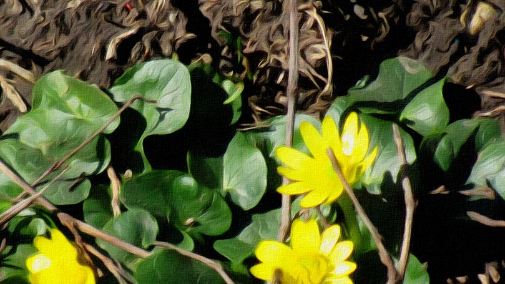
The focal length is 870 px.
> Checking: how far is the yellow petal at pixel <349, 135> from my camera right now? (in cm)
23.8 centimeters.
